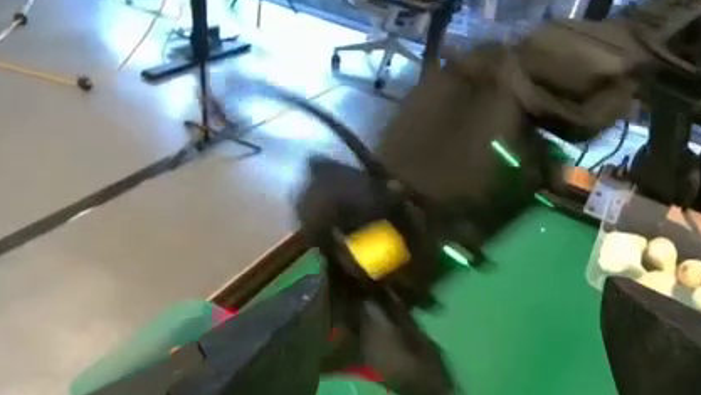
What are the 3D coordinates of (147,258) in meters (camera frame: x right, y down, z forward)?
(-0.621, 0.189, 1.771)

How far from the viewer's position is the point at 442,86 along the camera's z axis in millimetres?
251

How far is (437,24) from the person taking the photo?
2.270 m

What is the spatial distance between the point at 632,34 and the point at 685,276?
47.4cm

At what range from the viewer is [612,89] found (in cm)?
26.8

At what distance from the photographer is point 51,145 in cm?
222.0

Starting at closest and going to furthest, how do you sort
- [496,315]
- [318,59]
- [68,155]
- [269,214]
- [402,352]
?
[402,352], [496,315], [269,214], [68,155], [318,59]

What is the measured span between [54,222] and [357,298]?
1842 mm

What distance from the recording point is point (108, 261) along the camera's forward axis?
1744 mm

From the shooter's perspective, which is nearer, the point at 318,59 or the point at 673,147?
the point at 673,147

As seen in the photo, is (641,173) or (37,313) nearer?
(641,173)

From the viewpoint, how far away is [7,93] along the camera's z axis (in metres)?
2.499

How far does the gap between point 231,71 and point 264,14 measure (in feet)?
3.137

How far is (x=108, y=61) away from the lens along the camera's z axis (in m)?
2.854

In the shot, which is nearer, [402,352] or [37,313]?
[402,352]

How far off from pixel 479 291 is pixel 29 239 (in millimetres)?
1613

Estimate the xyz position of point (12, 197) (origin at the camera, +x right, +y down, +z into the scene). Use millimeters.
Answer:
(-1108, 1, 1945)

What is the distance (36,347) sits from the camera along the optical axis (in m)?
1.473

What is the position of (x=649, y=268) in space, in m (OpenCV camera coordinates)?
(0.386, 0.091, 0.658)

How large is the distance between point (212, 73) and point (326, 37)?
940mm

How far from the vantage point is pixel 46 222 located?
185.1 centimetres

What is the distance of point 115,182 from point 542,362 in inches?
72.86

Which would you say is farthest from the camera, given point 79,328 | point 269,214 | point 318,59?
point 318,59
